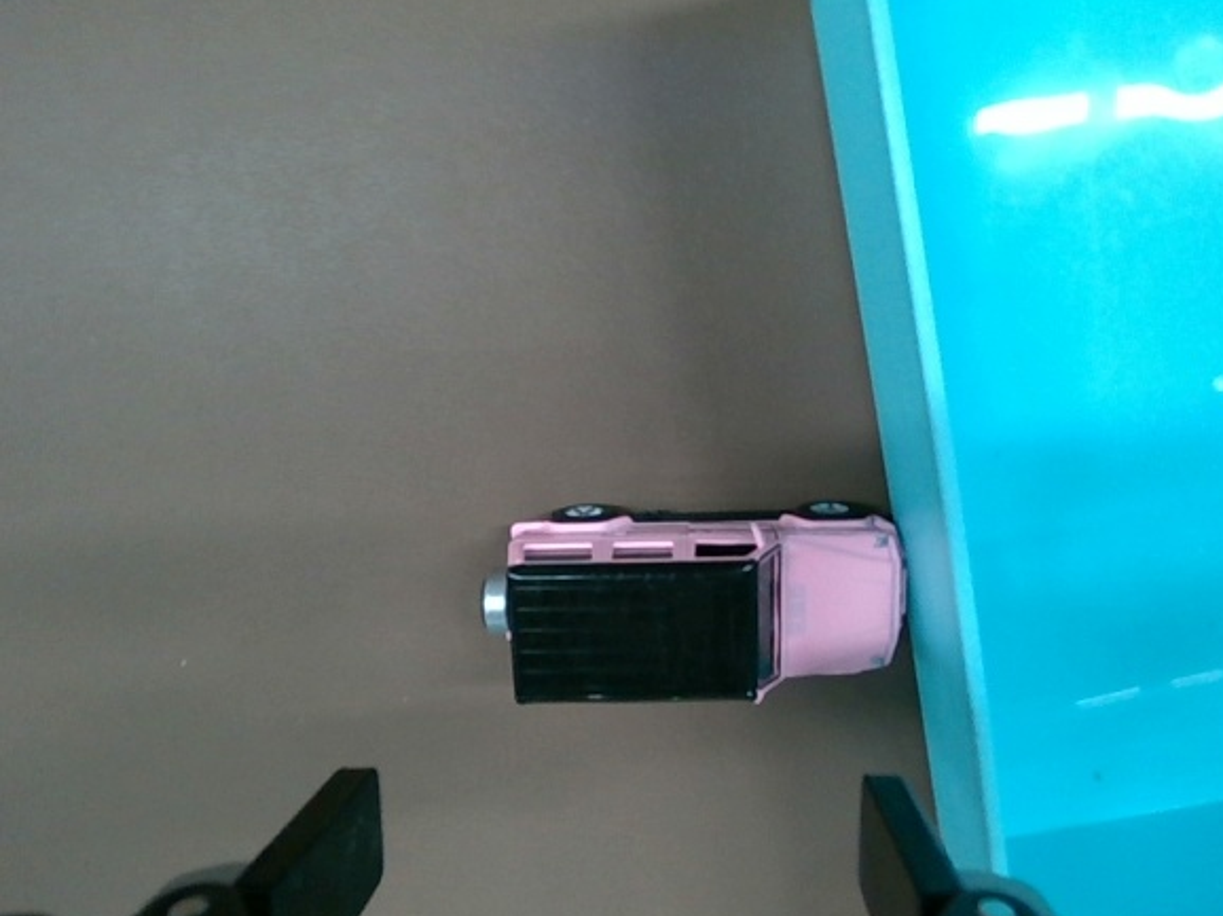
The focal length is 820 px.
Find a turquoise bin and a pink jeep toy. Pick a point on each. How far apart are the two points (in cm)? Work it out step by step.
Turquoise bin: at (1097, 172), depth ≈ 25.5 cm
Pink jeep toy: at (618, 606), depth ≈ 23.4 cm
Difference in the image plane ≈ 19.9 cm
Depth difference = 25.5 - 23.4 = 2.1 cm
Straight-line distance = √(difference in the image plane² + depth difference²) = √(19.9² + 2.1²) = 20.0 cm
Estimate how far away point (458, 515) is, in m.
0.278
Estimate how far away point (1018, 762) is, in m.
0.293
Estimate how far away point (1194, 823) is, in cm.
28.8
